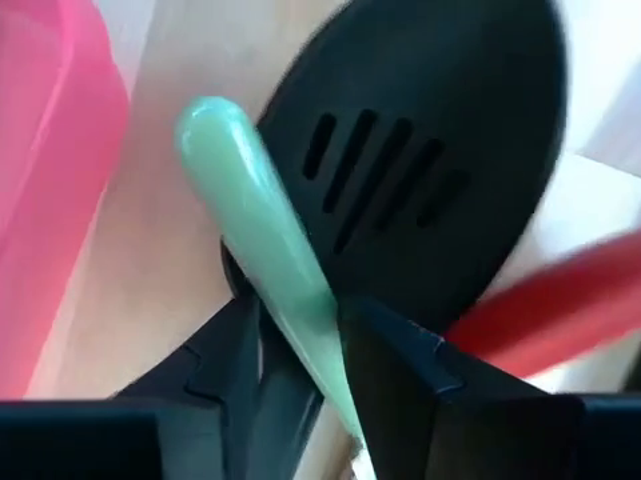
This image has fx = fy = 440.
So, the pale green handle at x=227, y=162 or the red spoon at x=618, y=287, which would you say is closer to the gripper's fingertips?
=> pale green handle
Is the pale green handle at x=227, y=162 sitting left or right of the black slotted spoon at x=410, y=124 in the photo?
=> left
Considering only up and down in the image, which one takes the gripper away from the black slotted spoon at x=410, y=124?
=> down
